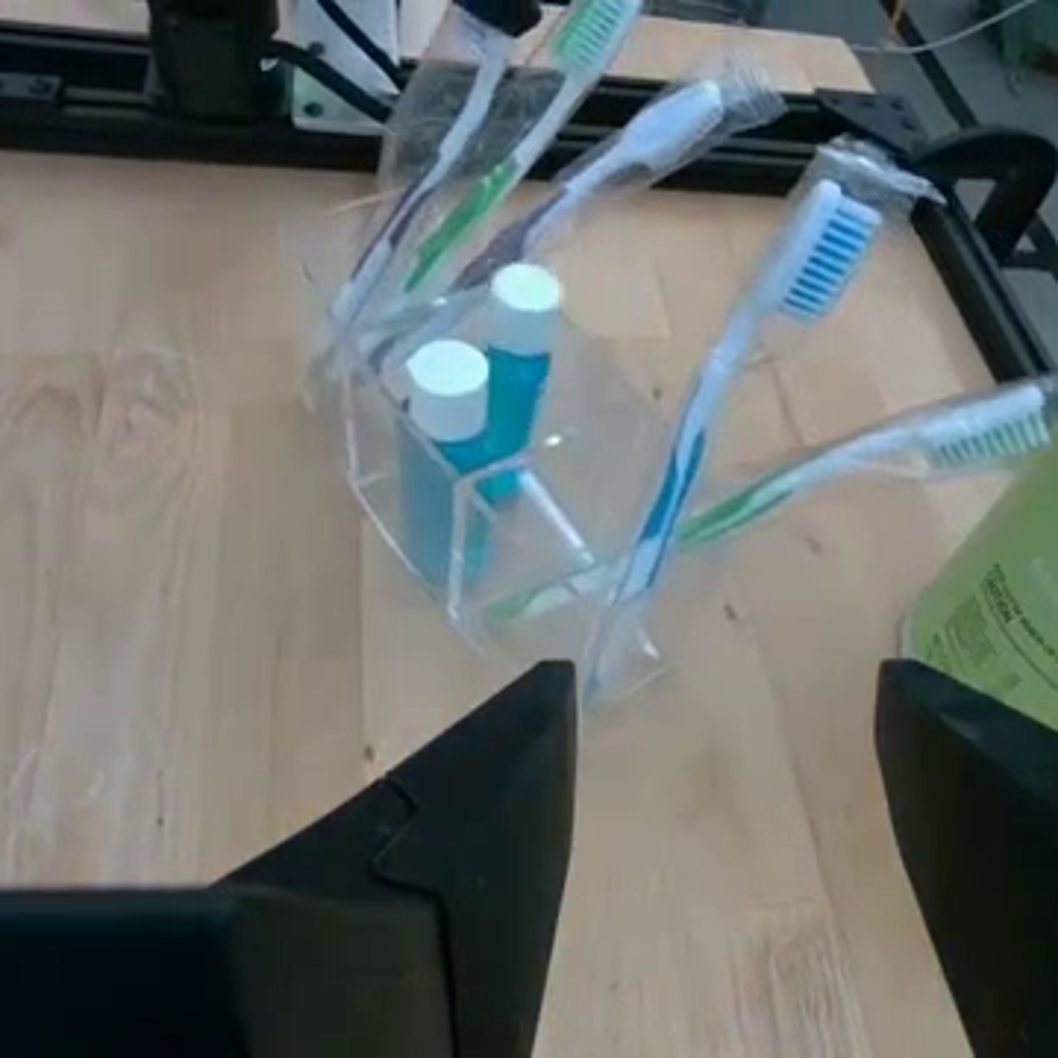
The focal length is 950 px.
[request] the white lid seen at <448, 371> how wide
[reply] about 22 mm
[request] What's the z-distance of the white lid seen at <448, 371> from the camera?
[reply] about 272 mm
